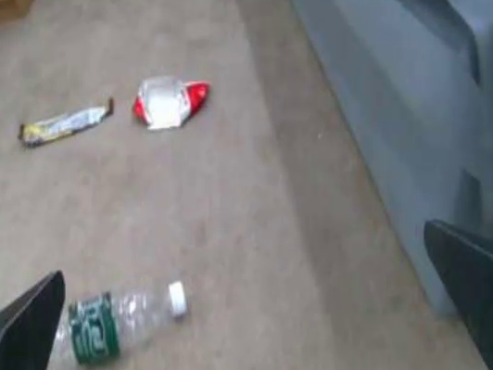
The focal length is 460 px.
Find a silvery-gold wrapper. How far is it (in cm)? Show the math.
Pixel: (39, 133)
Edges: (20, 138), (113, 110)
Size in the image = √((113 − 20)² + (138 − 110)²) = 97 px
Physical size ≈ 20.0 cm
Distance from the camera = focal length × physical size / size in the image = 460 × 20.0 / 97 = 94.8 cm
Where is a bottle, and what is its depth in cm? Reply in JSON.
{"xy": [104, 325], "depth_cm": 55.0}
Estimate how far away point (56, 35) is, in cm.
130.7
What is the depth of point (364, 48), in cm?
56.3
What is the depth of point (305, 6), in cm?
88.4
